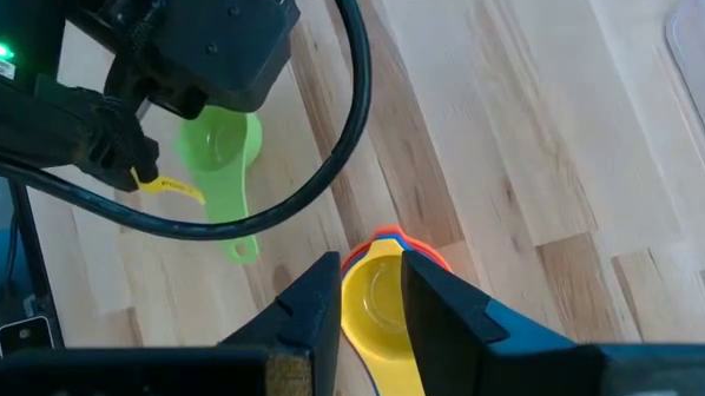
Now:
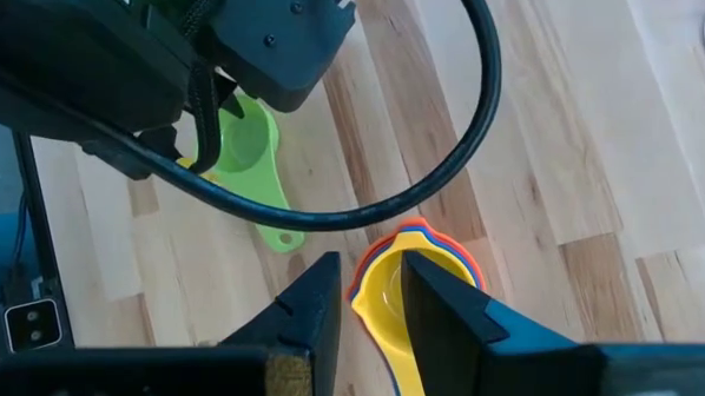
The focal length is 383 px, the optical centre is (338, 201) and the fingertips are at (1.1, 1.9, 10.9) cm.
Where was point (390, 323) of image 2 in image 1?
[372, 330]
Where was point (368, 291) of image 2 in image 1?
[347, 299]
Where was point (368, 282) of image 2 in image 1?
[346, 289]
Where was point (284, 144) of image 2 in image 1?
[264, 154]
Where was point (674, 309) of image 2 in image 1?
[651, 306]
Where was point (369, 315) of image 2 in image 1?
[349, 323]
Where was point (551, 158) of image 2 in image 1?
[524, 160]
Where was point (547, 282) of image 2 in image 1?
[525, 283]
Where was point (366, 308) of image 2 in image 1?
[345, 315]
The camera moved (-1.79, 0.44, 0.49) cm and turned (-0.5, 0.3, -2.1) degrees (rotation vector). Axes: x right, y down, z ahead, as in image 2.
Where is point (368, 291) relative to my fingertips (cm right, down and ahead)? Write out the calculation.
In image 1: (347, 299)
Lens distortion: small
Without the rotation = (347, 299) rotated by (0.5, -0.3, 2.1) degrees = (341, 296)
Parallax in x = 341 - 368 = -27 px
Pixels from centre = 341 - 338 = 3 px
Depth = (focal length * move right - pixels from centre * move ahead) / parallax = (383 * (-1.79) - 3 * 0.49) / (-27) = (-685.57 - 1.47) / (-27) = -687.04 / (-27) = 25.4 cm
Right of the camera = (x - centre x) * depth / focal length = (368 - 338) * 25.4 / 383 = 2.0 cm
Down from the camera = (y - centre y) * depth / focal length = (291 - 201) * 25.4 / 383 = 6.0 cm
From the fingertips = (right, down, depth) - fingertips = (2.0, 6.0, 25.4) - (1.1, 1.9, 10.9) = (0.9, 4.1, 14.5) cm
Between the fingers? no
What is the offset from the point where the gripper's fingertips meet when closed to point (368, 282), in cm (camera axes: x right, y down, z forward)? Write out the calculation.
In image 1: (346, 289)
Lens distortion: small
Without the rotation = (346, 289) rotated by (0.5, -0.3, 2.1) degrees = (341, 286)
Parallax in x = 341 - 368 = -27 px
Pixels from centre = 341 - 338 = 3 px
Depth = (focal length * move right - pixels from centre * move ahead) / parallax = (383 * (-1.79) - 3 * 0.49) / (-27) = (-685.57 - 1.47) / (-27) = -687.04 / (-27) = 25.4 cm
Right of the camera = (x - centre x) * depth / focal length = (368 - 338) * 25.4 / 383 = 2.0 cm
Down from the camera = (y - centre y) * depth / focal length = (282 - 201) * 25.4 / 383 = 5.4 cm
From the fingertips = (right, down, depth) - fingertips = (2.0, 5.4, 25.4) - (1.1, 1.9, 10.9) = (0.9, 3.5, 14.5) cm
Between the fingers? no
